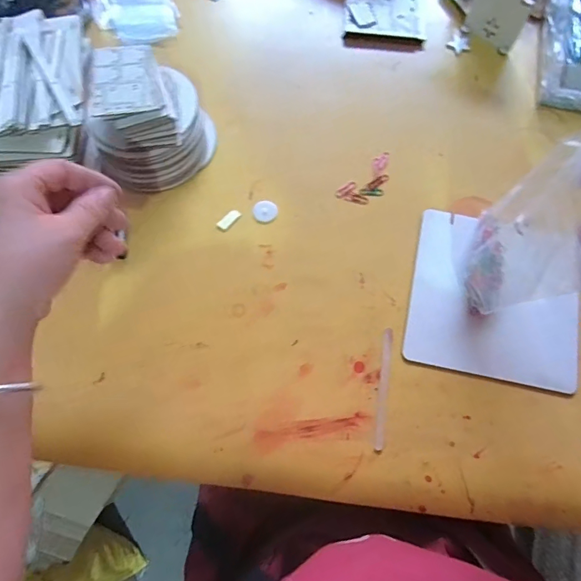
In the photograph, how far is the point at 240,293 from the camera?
46.0 cm

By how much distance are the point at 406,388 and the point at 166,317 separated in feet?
0.86

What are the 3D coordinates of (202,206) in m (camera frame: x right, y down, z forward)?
(-0.102, -0.097, 0.501)

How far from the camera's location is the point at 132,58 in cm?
47.5

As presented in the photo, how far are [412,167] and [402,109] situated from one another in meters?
0.09

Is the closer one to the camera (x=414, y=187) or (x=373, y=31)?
(x=414, y=187)

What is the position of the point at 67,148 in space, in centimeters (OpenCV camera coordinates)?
(-25.3, -16.1, 50.2)

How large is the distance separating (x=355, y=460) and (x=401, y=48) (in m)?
0.53

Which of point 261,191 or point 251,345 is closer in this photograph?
point 251,345

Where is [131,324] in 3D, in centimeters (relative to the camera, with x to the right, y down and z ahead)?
(-16.8, 3.6, 45.3)

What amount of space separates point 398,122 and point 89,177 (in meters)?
0.37

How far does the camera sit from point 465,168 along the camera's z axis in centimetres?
50.9

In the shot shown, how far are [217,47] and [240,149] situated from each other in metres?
0.16

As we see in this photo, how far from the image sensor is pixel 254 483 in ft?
1.30

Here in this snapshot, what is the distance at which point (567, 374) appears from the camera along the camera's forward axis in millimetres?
411

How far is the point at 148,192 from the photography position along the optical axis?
0.51 m

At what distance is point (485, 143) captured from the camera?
1.729ft

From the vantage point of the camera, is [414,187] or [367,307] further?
[414,187]

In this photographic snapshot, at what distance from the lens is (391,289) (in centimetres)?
45.6

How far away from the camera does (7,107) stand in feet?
1.63

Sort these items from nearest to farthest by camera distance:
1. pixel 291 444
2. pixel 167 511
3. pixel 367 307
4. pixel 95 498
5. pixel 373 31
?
pixel 291 444 → pixel 367 307 → pixel 373 31 → pixel 95 498 → pixel 167 511

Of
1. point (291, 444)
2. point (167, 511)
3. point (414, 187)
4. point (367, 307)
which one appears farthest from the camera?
point (167, 511)

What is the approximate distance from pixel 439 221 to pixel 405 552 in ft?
1.11
